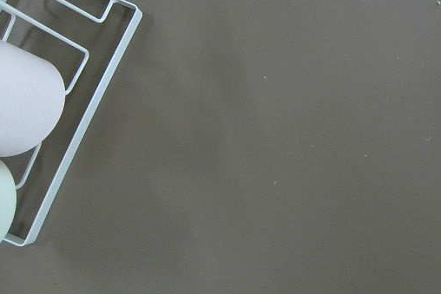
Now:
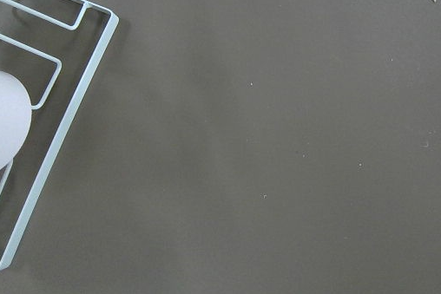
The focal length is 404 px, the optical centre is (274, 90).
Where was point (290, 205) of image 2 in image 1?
[298, 191]
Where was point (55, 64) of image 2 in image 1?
[83, 54]
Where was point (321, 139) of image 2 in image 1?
[329, 130]
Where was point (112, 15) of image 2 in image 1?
[137, 10]
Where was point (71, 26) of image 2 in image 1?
[99, 19]
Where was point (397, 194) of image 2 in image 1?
[399, 184]
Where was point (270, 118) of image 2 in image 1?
[282, 109]
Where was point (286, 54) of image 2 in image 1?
[298, 50]
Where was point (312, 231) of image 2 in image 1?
[319, 215]
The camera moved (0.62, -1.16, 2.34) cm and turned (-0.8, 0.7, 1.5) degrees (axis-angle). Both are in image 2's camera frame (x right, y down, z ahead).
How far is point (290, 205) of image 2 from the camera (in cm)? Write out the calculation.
In image 1: (298, 191)
Lens distortion: small
With the camera's turn undone = (298, 191) rotated by (0.8, -0.7, -1.5) degrees = (296, 184)
Parallax in y = 184 - 205 = -21 px
Pixels from centre = 184 - 90 = 94 px
Depth = (focal length × move down - pixels from centre × move ahead) / parallax = (404 × (-1.16) - 94 × 2.34) / (-21) = (-468.64 - 219.96) / (-21) = -688.6 / (-21) = 32.8 cm
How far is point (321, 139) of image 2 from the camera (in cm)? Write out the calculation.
In image 1: (329, 130)
Lens distortion: small
With the camera's turn undone = (329, 130) rotated by (0.8, -0.7, -1.5) degrees = (325, 123)
Parallax in y = 123 - 139 = -16 px
Pixels from centre = 123 - 90 = 33 px
Depth = (focal length × move down - pixels from centre × move ahead) / parallax = (404 × (-1.16) - 33 × 2.34) / (-16) = (-468.64 - 77.22) / (-16) = -545.86 / (-16) = 34.1 cm
